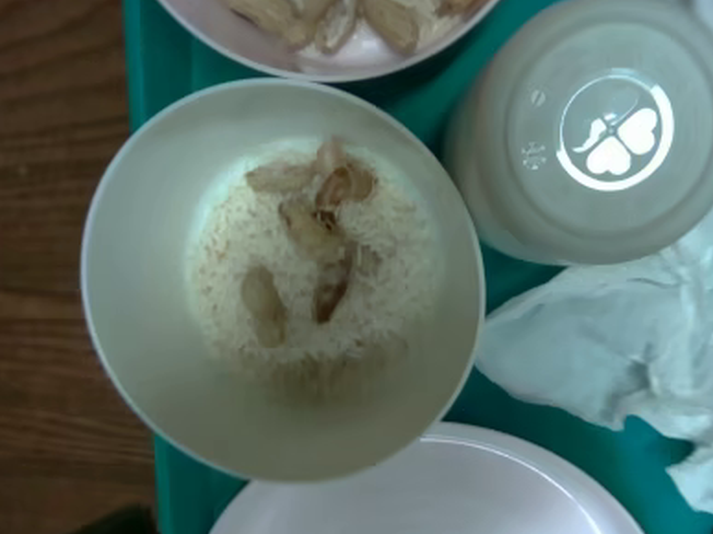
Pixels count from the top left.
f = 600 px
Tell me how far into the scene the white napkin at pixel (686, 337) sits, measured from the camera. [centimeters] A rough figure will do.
20 cm
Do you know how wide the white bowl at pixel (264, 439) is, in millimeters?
118 mm
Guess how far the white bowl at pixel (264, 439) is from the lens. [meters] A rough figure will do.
0.20 m
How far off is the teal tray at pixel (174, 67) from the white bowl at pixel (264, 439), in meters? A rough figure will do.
0.13 m
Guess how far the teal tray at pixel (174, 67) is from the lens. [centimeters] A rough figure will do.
20 cm
